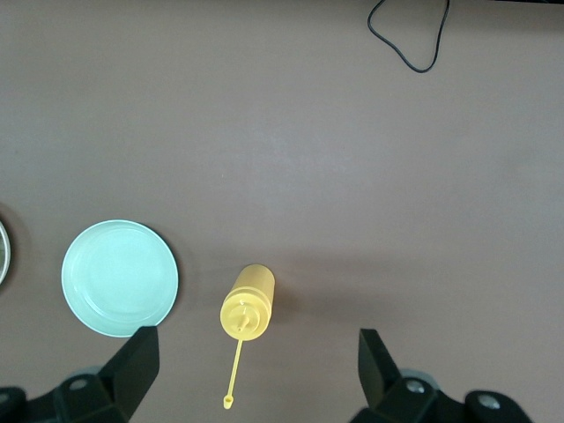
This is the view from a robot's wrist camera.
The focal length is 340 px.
How far off is point [251, 195] from whoever took this picture? Reply in plain English.
Roughly 576 millimeters.
From the camera, how far is point [320, 269]? Reply in plain English.
Roughly 576 millimeters from the viewpoint.
Estimate how far from the lens point [272, 361] is. Reply in plain English.
Roughly 586 millimeters.
depth from camera for point [174, 398]
Reply in plain English.
Maybe 597 millimeters.
